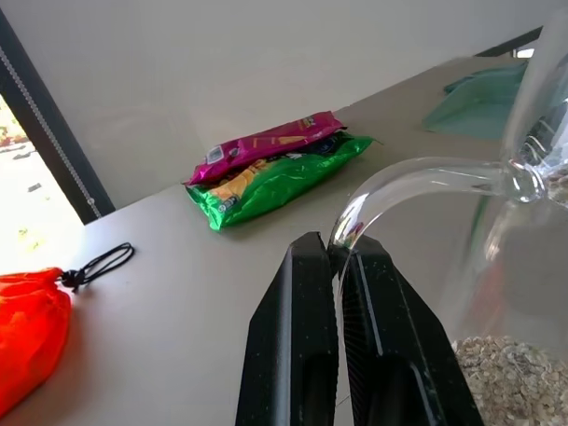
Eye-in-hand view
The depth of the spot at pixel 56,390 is 240 mm.
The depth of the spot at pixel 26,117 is 529 mm.
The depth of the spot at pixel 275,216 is 365 mm.
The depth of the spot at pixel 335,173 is 411 mm.
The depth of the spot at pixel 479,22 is 837 mm.
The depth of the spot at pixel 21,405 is 236 mm.
